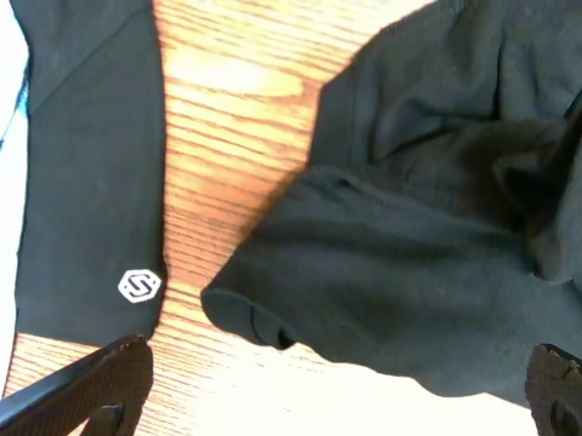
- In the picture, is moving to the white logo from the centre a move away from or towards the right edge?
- away from
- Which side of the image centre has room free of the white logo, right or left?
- right
